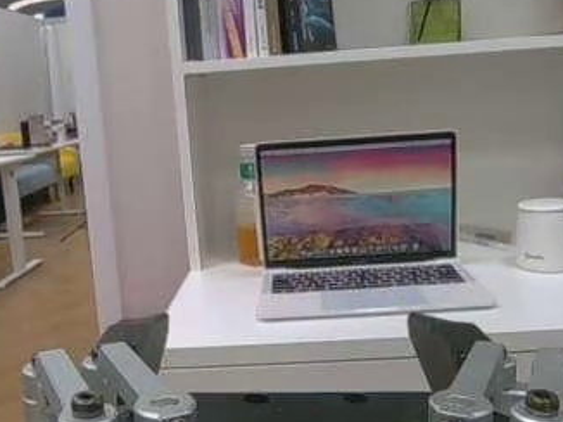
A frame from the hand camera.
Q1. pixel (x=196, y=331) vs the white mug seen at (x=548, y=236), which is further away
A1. white mug seen at (x=548, y=236)

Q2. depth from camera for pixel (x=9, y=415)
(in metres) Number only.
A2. 2.124

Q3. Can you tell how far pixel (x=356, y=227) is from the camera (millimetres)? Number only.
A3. 998

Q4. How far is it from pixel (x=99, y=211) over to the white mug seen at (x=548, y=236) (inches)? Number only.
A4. 28.6

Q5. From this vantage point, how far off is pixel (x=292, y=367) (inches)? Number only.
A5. 30.0

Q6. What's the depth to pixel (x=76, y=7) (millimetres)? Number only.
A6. 1115

